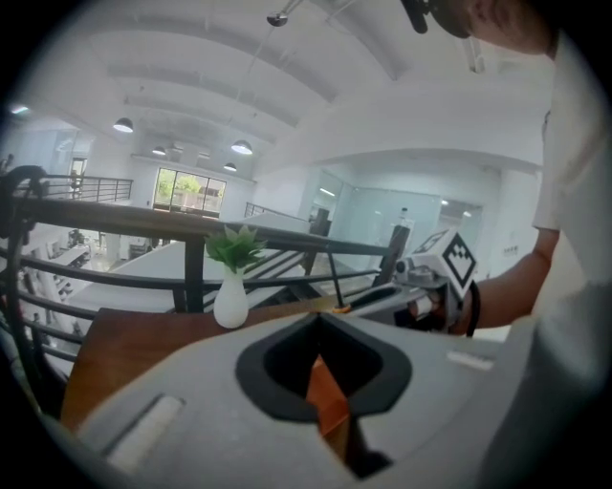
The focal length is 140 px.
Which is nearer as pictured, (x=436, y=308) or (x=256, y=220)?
(x=436, y=308)

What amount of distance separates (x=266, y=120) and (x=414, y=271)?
4838 millimetres

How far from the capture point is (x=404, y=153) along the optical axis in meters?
1.399

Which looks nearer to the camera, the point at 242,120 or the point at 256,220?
the point at 256,220

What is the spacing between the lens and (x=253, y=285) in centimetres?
54.3

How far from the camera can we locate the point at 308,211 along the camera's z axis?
3.435m

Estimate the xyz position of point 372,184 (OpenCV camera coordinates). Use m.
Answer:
(1.647, -1.621, 3.675)

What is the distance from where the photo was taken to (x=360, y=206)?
3997 millimetres

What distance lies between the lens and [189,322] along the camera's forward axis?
1.031 feet

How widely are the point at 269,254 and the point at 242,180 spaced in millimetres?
4211

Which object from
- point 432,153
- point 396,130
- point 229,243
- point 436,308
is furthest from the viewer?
point 396,130

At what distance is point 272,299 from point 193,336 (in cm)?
195.6

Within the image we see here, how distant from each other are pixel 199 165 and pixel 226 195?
1460mm

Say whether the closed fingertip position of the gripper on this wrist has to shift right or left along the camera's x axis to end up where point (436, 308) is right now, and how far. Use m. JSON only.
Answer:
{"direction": "right", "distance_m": 0.137}

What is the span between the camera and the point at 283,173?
3963mm

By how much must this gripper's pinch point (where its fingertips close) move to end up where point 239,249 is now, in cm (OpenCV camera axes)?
(-17.7, -3.9, 20.3)

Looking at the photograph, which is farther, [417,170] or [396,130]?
[417,170]

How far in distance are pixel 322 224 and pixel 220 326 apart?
2226 millimetres

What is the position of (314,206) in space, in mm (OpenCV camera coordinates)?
(38, -955, 3694)

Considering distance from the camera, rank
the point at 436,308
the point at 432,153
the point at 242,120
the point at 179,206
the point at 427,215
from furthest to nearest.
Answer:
1. the point at 179,206
2. the point at 242,120
3. the point at 427,215
4. the point at 432,153
5. the point at 436,308

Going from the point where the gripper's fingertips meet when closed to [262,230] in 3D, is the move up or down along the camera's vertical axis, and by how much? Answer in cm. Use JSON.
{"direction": "up", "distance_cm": 9.7}

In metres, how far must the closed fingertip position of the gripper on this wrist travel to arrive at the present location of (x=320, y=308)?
0.553

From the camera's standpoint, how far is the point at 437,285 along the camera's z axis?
0.413 ft

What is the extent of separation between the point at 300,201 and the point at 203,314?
3116 millimetres

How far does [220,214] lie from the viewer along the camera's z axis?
15.876 ft

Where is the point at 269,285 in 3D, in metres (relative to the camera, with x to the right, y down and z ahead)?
(-0.185, 0.178, 0.589)

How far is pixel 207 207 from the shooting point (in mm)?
4552
